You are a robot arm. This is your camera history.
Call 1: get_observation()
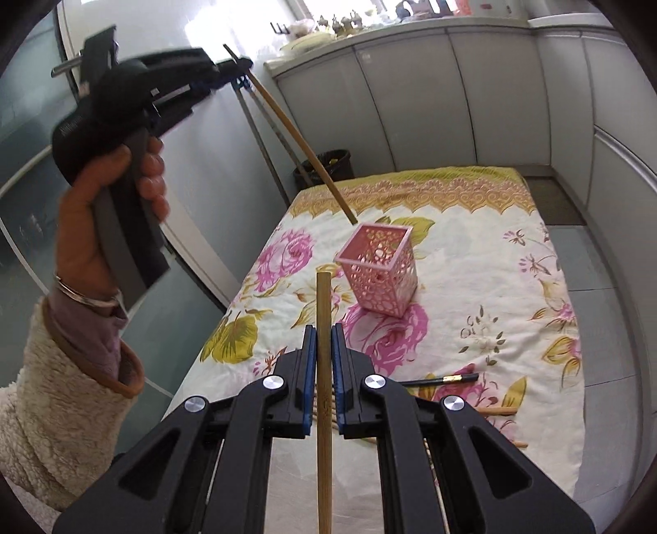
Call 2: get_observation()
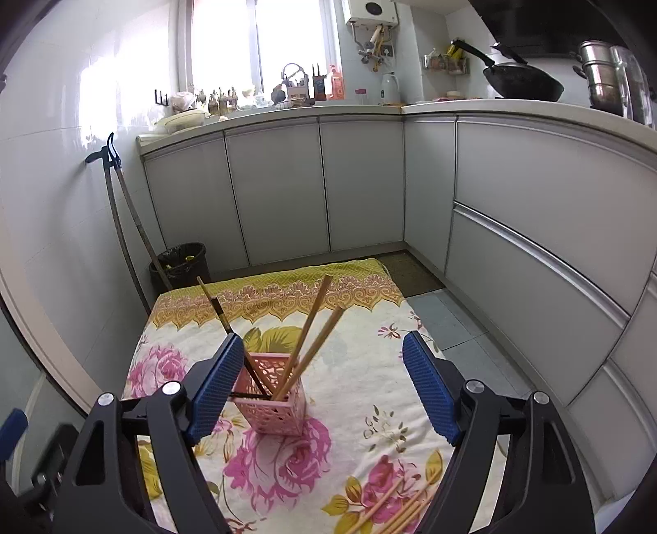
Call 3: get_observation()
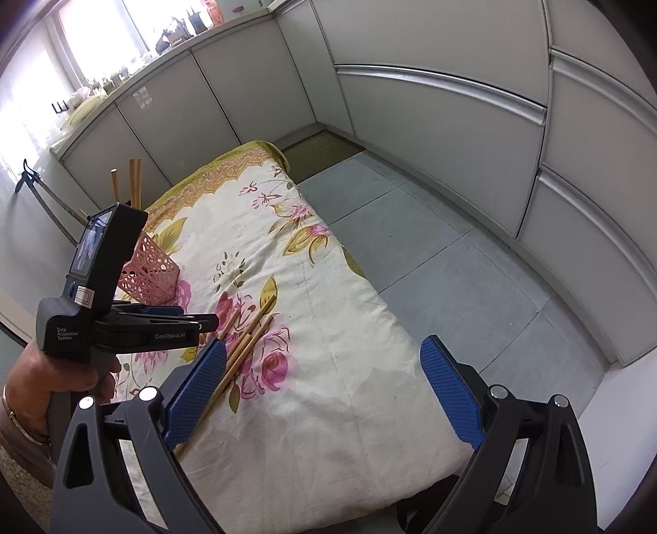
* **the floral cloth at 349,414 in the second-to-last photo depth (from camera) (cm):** 31.8
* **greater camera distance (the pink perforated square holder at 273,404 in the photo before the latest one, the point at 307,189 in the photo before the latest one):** point at 307,189 in the photo before the latest one
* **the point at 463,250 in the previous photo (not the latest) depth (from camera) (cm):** 82.6
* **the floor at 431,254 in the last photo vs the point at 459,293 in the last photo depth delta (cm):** 8.3
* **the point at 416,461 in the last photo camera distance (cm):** 14.6
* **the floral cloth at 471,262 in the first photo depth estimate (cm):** 34.0
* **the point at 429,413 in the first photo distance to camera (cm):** 6.9
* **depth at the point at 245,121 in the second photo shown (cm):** 86.8
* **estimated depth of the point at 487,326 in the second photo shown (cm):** 75.4
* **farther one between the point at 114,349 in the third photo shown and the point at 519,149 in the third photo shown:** point at 519,149 in the third photo shown
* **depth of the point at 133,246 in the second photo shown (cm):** 75.7
